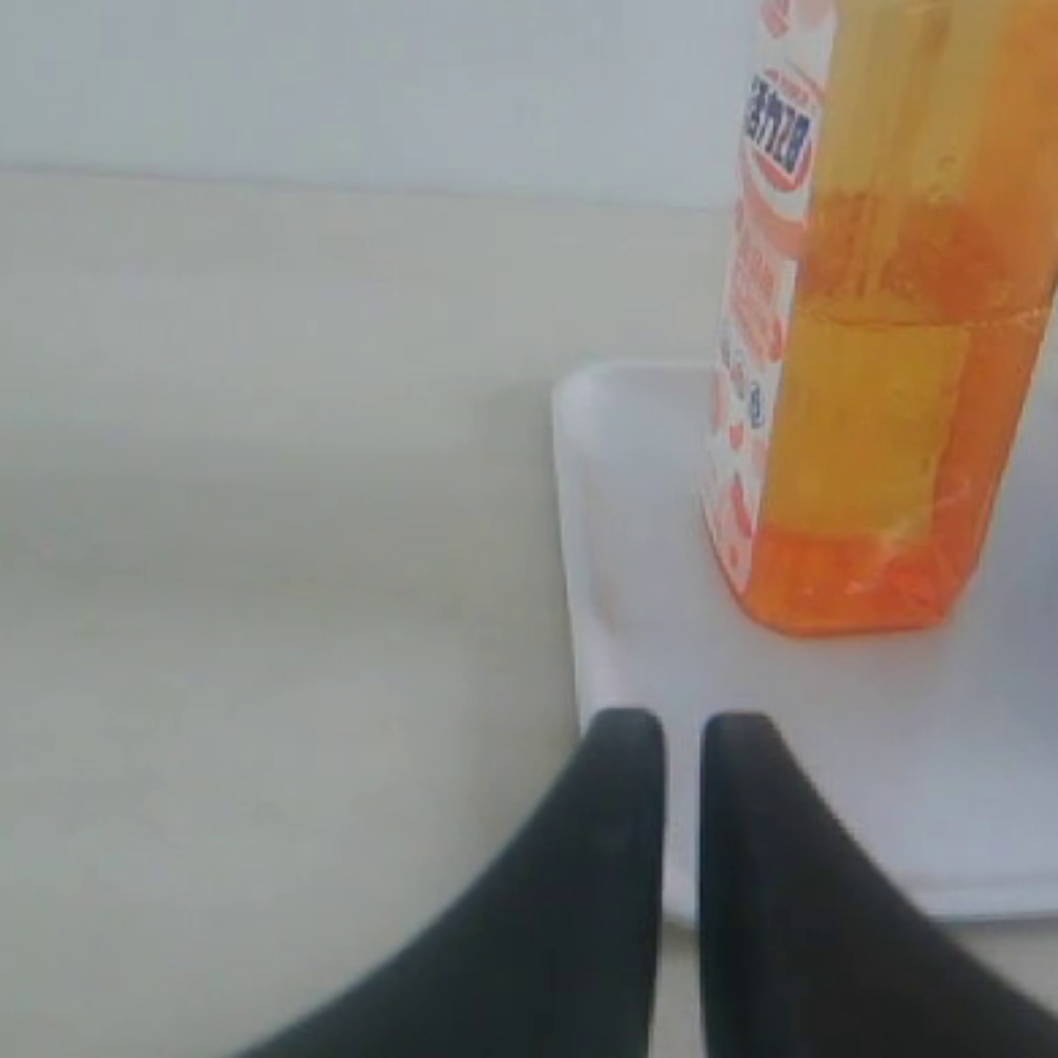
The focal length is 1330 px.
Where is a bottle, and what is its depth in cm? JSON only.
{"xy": [939, 44], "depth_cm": 31.1}
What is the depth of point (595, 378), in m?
0.516
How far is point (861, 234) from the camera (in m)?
0.336
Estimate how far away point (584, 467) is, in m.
0.470
